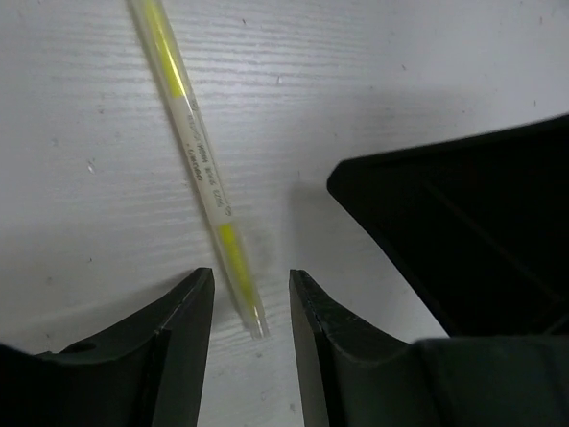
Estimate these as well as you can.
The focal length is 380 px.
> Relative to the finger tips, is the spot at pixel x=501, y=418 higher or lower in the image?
lower
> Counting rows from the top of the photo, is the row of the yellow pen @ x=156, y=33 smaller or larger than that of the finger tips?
smaller
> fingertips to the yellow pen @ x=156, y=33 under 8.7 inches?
yes
